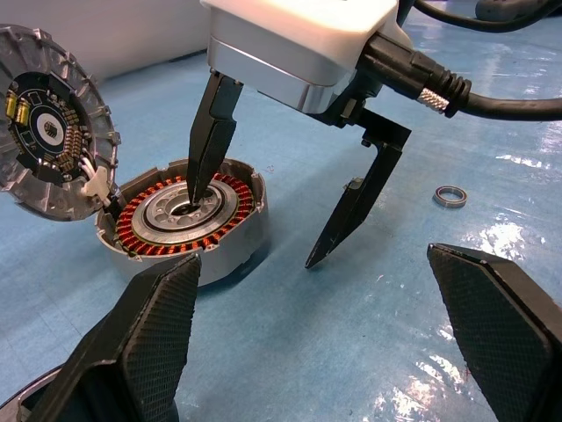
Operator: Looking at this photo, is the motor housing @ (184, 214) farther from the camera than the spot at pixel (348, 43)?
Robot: yes
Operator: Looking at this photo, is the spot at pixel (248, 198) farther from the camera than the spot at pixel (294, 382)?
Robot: yes
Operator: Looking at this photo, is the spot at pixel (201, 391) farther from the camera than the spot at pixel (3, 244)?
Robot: no
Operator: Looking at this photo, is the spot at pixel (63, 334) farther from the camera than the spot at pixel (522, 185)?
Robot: no
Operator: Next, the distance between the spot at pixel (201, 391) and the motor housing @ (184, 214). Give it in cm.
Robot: 10 cm
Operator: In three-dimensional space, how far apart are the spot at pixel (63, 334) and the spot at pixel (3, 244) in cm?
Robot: 11 cm
